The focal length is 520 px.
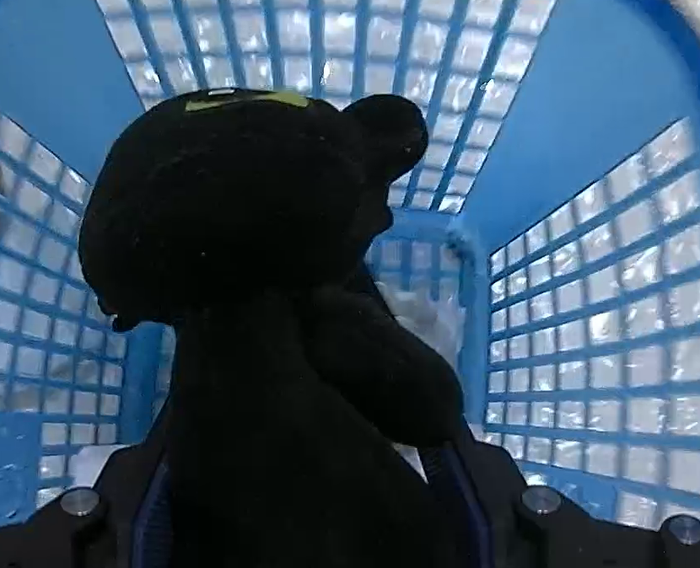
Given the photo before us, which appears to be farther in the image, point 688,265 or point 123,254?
point 688,265

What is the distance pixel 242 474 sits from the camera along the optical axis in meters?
0.07

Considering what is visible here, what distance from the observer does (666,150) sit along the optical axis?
10.8 centimetres

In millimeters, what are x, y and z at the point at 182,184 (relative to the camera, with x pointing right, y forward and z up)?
(-25, 74, 15)

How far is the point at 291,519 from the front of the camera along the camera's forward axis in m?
0.07

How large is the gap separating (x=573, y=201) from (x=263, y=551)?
0.442 ft

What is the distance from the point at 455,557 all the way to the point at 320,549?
2.6 centimetres

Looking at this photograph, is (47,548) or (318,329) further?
(318,329)

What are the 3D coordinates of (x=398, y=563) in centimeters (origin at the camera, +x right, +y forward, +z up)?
(0.9, 7.9, -4.7)

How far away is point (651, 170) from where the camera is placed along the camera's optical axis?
0.12 meters

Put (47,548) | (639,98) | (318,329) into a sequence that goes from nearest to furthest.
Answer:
(47,548) < (318,329) < (639,98)

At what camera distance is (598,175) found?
0.14 m

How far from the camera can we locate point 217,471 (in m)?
0.07

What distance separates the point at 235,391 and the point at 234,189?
0.102 ft

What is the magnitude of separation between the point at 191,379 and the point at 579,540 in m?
0.07

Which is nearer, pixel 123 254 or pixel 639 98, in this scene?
pixel 123 254

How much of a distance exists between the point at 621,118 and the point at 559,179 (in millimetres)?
37

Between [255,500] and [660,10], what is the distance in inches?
5.08

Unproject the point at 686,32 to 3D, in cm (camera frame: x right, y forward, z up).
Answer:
(7.7, 8.8, 5.5)

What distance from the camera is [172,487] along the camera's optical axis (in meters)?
0.08

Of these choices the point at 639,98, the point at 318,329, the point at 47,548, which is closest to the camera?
the point at 47,548

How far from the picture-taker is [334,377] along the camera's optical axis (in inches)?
3.33

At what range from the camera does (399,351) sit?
89 millimetres
